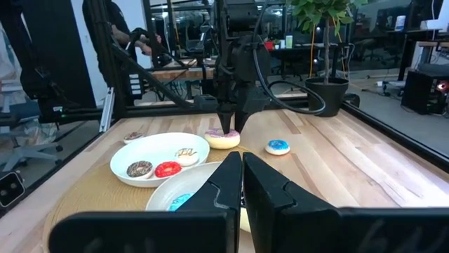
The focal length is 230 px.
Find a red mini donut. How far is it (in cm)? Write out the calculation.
Position in the image: (169, 169)
Endpoints: (154, 171), (180, 166)
Span in the image = sqrt((180 - 154)^2 + (171 - 166)^2) = 26 px
Real span: about 4.6 cm
Depth = focal length * real span / span in the image = 230 * 4.6 / 26 = 40.7 cm
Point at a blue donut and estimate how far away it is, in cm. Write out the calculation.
Position in the image: (278, 144)
Endpoints: (268, 145), (288, 145)
Span in the image = 288 - 268 = 20 px
Real span: about 4.3 cm
Depth = focal length * real span / span in the image = 230 * 4.3 / 20 = 49.5 cm
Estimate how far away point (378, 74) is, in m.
4.422
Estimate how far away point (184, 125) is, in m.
0.670
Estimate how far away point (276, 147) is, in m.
0.478
